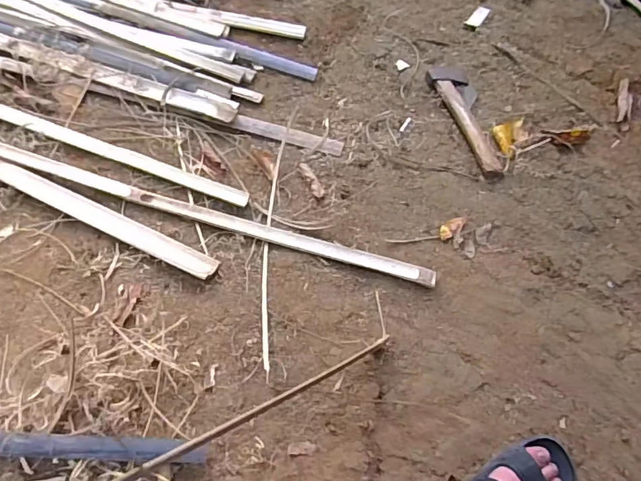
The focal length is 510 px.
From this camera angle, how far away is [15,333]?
0.78 m

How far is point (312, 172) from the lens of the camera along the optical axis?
0.94m

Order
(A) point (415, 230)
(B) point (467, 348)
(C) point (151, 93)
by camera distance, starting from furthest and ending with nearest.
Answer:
(C) point (151, 93), (A) point (415, 230), (B) point (467, 348)

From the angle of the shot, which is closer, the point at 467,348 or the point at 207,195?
the point at 467,348

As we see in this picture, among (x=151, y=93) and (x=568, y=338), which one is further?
(x=151, y=93)

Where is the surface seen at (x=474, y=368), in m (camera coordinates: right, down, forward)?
(0.230, 0.192, 0.772)

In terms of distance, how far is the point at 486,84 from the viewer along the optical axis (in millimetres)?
1077

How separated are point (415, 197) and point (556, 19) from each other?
0.61m

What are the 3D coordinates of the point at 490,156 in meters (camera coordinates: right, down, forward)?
(0.311, -0.154, 0.945)

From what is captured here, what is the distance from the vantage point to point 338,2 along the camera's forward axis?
3.873 ft

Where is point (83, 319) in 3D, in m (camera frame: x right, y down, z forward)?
(-0.367, 0.123, 0.776)

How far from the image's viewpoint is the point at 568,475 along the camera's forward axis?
68.7cm

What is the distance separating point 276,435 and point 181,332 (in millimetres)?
212

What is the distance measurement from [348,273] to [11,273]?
55.8 cm

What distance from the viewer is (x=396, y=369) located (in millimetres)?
774

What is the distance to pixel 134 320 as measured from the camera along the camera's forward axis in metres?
0.78

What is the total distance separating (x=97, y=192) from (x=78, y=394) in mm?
368

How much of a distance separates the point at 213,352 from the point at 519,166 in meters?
0.65

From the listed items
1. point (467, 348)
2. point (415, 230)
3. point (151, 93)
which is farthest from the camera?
point (151, 93)

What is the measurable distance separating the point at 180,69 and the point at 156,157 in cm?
20.5

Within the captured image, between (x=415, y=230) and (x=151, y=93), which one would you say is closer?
(x=415, y=230)

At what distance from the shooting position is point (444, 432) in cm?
73.3

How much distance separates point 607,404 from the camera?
76.3cm
